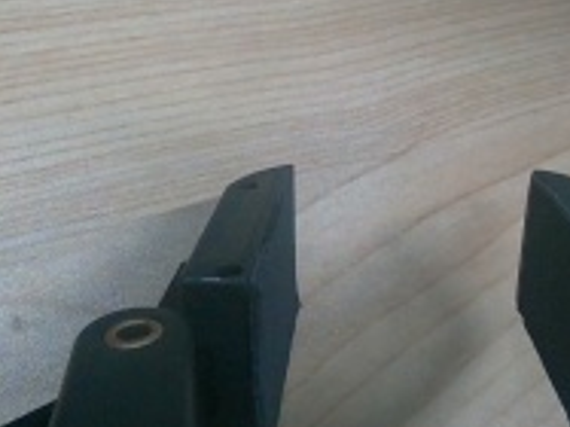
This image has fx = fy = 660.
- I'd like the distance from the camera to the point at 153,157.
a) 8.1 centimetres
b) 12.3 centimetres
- b)
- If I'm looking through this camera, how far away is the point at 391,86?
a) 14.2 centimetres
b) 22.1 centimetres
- a)
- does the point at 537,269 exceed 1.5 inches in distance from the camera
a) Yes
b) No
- a)
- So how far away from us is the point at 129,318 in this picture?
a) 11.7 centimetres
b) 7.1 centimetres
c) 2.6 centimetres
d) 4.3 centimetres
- b)
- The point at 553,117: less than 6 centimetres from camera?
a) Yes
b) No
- b)
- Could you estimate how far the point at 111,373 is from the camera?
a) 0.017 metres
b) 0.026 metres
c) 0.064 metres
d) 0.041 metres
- c)
